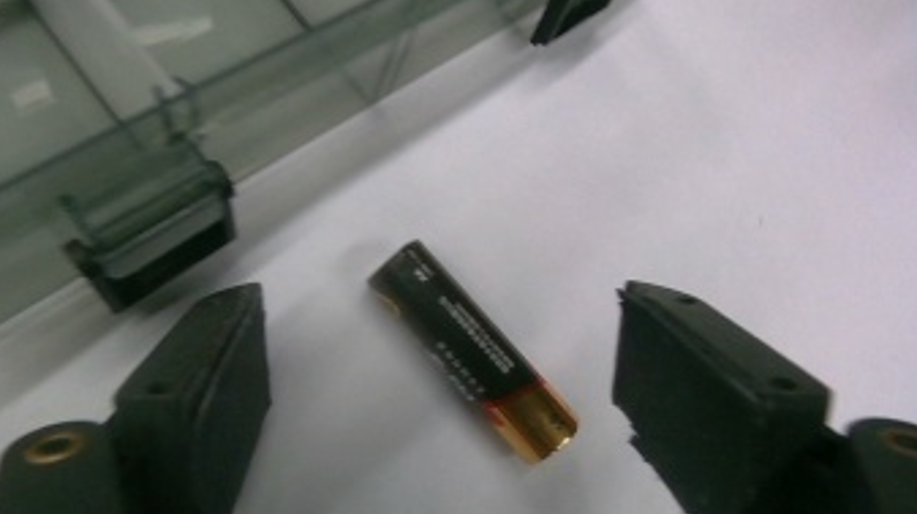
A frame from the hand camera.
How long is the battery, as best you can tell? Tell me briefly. 1.9 inches or so.
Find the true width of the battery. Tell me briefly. About 0.5 inches across.
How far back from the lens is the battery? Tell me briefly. About 4.5 inches.
